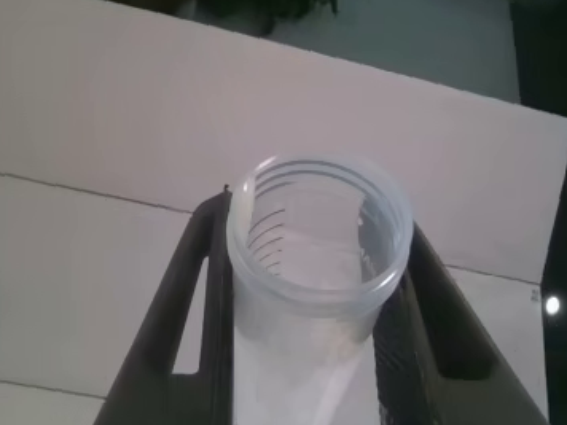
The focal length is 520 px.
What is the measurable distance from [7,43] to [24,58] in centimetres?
4.5

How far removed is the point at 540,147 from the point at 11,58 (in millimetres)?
1175

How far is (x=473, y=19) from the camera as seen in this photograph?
4047mm

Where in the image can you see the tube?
(319, 263)

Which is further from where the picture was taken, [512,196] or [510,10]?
[510,10]

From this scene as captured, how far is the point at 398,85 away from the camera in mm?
1181

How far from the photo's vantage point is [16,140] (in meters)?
1.018

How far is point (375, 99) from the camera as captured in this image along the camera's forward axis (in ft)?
3.832

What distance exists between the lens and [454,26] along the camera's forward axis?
398.1cm

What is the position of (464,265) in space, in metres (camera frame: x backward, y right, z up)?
(-1.161, 0.398, -0.118)

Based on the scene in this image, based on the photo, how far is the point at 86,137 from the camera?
3.433ft

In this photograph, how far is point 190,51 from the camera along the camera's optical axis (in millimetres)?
1106

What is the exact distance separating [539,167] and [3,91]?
3.872 feet

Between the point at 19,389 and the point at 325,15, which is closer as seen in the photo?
the point at 19,389

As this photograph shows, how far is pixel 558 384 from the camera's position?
2.935 meters

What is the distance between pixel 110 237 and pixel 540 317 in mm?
947

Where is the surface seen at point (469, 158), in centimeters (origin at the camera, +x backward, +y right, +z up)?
(-119.4, 41.6, 12.0)

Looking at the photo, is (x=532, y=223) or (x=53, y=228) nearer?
(x=53, y=228)
